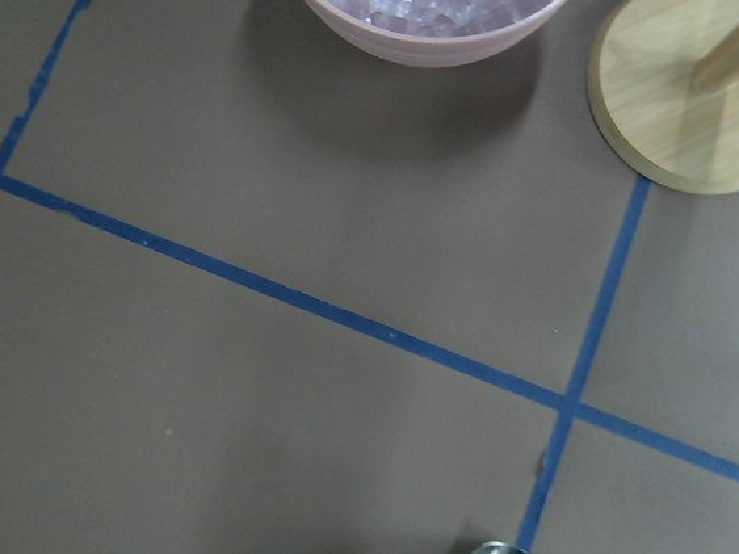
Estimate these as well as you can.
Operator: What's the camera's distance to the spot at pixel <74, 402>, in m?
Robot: 0.384 meters.
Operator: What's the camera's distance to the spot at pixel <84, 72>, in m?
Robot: 0.416 meters.
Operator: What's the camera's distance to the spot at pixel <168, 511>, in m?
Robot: 0.373 meters.
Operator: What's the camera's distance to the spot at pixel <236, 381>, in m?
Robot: 0.383 meters.
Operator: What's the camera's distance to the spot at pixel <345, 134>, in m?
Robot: 0.405 meters.
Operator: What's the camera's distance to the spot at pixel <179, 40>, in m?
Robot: 0.418 meters.
